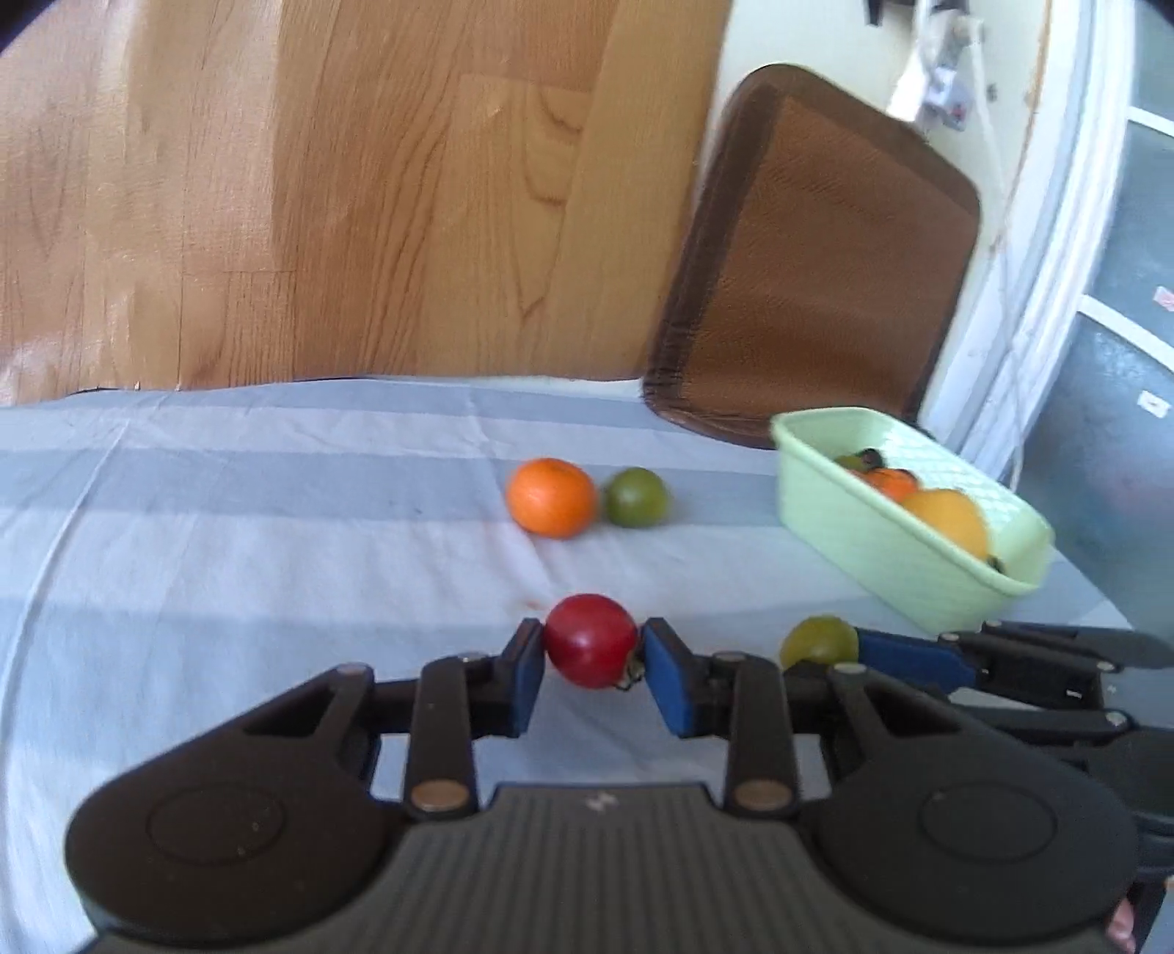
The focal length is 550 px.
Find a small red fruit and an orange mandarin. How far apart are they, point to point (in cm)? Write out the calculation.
Small red fruit: pixel (591, 639), depth ≈ 14.0 cm
Orange mandarin: pixel (552, 496), depth ≈ 22.8 cm
Difference in the image plane ≈ 4.2 cm
Depth difference = 22.8 - 14.0 = 8.8 cm
Distance = sqrt(difference in the image plane^2 + depth difference^2) = sqrt(4.2^2 + 8.8^2) = 9.8 cm
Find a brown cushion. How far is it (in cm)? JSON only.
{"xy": [822, 257], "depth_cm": 41.1}
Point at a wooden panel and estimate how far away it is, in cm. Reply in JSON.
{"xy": [331, 184], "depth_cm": 27.5}
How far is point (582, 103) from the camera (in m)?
0.295
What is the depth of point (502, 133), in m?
0.294
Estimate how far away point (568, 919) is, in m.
0.040
